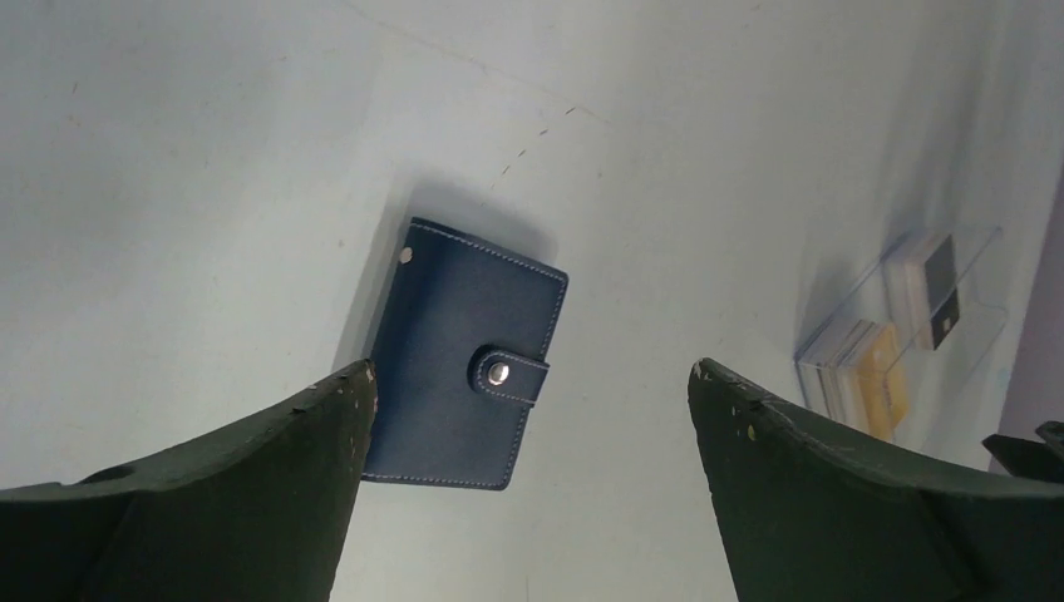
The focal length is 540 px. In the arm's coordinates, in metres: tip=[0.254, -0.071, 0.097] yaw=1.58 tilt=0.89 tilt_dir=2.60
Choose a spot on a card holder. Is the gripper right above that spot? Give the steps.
Card holder: pixel (474, 295)
Spot straight below the gripper: (426, 326)
Gap right in the picture ≈ 0.022 m
Gap up in the picture ≈ 0.011 m
Picture right, in the arm's axes = (cos(yaw), sin(yaw)) = (cos(1.58), sin(1.58)) = (-0.009, 1.000)
Picture up, in the arm's axes = (-sin(yaw), cos(yaw)) = (-1.000, -0.009)
Move = gap right * picture right + gap up * picture up = 0.022 * (-0.009, 1.000) + 0.011 * (-1.000, -0.009) = (-0.011, 0.022) m
Goal = tip + move = (0.254, -0.071) + (-0.011, 0.022) = (0.243, -0.049) m
Length of the move = sqrt((-0.011)^2 + 0.022^2) = 0.025 m
Lined up (within 0.02 m)? 0.025 >= 0.02, so no
